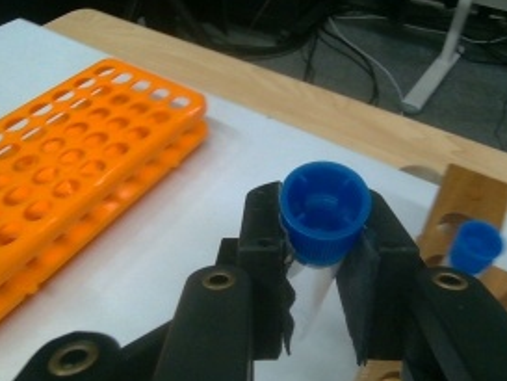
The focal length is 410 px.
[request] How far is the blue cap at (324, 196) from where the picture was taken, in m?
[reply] roughly 0.089 meters
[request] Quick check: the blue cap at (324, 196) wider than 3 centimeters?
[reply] no
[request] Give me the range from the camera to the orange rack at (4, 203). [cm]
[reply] roughly 26.0 centimeters
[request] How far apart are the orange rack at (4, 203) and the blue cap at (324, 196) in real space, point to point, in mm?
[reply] roughly 252 millimeters
